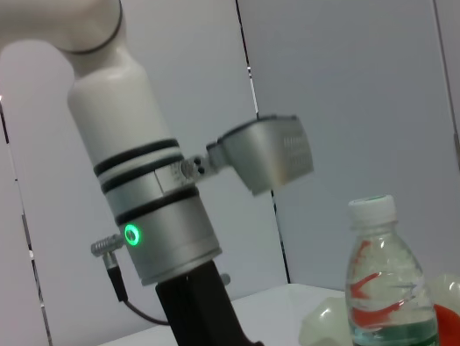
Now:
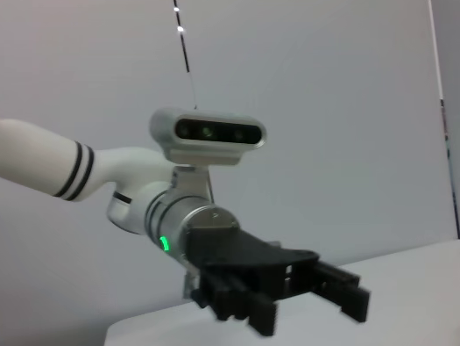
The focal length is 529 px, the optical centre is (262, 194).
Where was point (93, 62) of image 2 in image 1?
out of view
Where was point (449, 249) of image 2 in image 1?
[281, 293]
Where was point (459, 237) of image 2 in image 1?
[289, 282]
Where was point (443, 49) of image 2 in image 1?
[263, 108]
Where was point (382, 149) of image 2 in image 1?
[214, 200]
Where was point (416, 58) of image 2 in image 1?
[240, 115]
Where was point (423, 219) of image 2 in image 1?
[256, 267]
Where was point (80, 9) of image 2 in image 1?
out of view
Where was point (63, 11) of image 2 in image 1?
out of view
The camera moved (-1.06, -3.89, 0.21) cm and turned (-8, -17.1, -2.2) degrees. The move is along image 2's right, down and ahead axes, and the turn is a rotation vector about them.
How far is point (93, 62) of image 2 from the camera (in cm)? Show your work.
In image 1: out of view, so can't triangulate
Estimated depth ≈ 79.8 cm
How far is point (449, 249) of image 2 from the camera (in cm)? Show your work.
In image 1: (281, 293)
Lens distortion: small
With the camera's turn undone = (281, 293) rotated by (8, 17.1, 2.2) degrees = (442, 225)
Shift in y = 225 - 249 = -24 px
Pixels from centre = 225 - 194 = 31 px
Depth = (focal length × move down - pixels from centre × move ahead) / shift = (529 × (-3.89) - 31 × 0.21) / (-24) = (-2057.81 - 6.51) / (-24) = -2064.32 / (-24) = 86.0 cm
